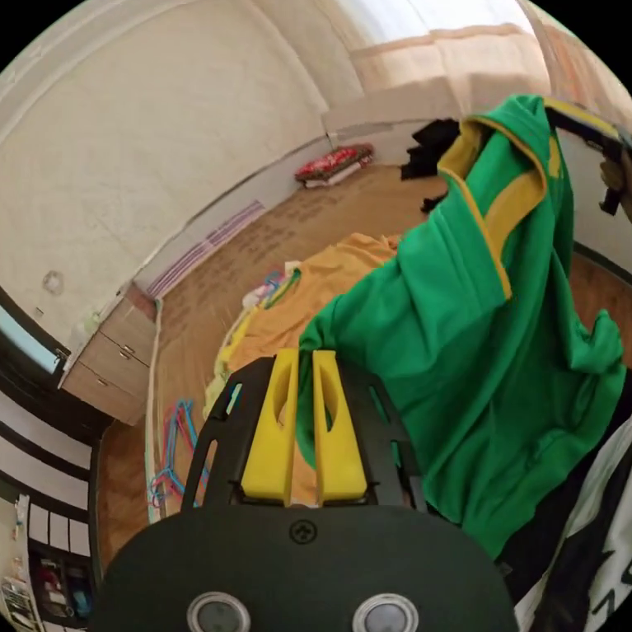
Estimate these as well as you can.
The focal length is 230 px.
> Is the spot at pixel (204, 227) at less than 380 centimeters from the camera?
yes
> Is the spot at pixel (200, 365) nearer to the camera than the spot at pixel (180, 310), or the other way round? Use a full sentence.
Depth-wise, of the spot at pixel (180, 310) and the spot at pixel (200, 365), the nearer is the spot at pixel (200, 365).
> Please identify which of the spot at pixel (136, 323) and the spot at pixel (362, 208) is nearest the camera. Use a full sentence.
In the comparison between the spot at pixel (136, 323) and the spot at pixel (362, 208), the closer to the camera is the spot at pixel (362, 208).
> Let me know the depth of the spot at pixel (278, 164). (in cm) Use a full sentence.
The estimated depth of the spot at pixel (278, 164) from the camera is 185 centimeters.
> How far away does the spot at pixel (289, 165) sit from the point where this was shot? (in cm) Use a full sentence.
The distance between the lens and the spot at pixel (289, 165) is 189 centimeters.
